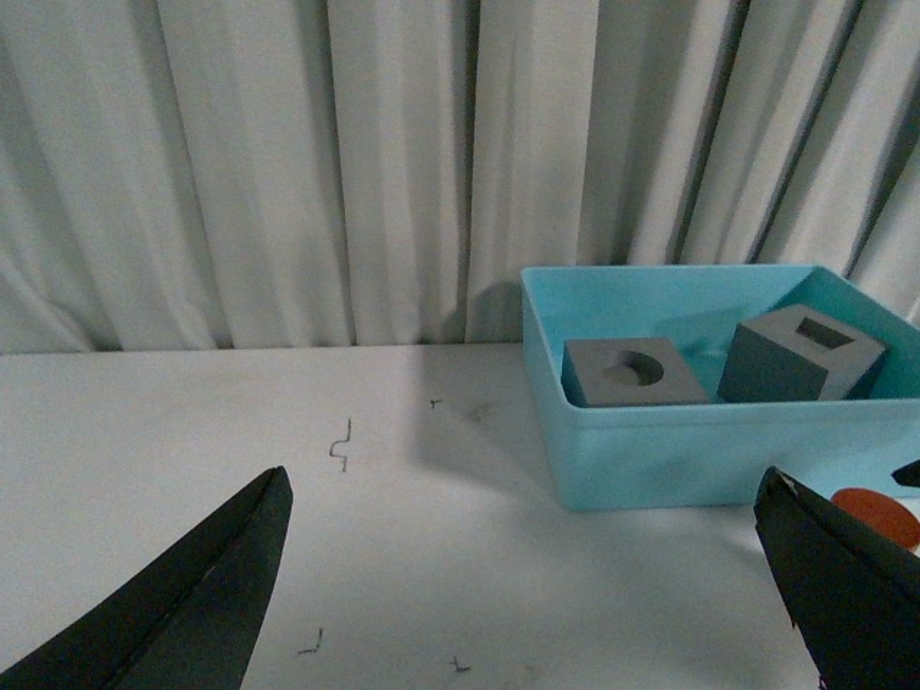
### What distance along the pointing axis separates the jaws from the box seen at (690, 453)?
Approx. 23.3 cm.

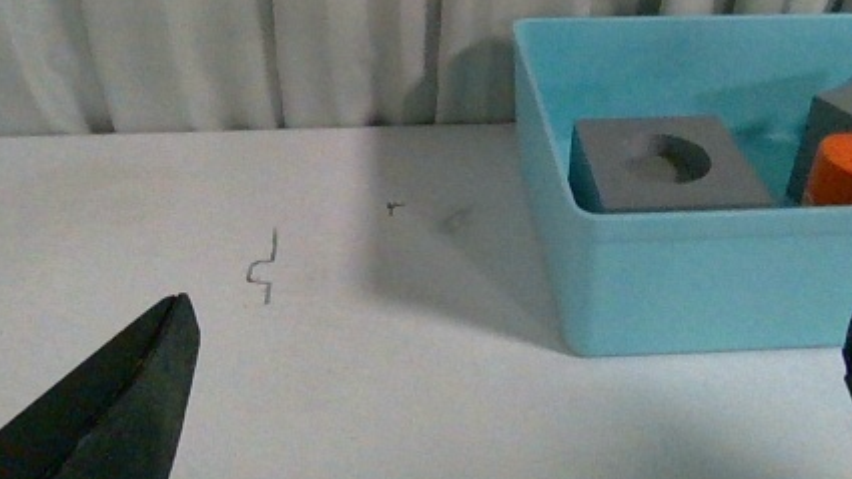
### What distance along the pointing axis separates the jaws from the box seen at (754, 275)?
Approx. 23.4 cm.

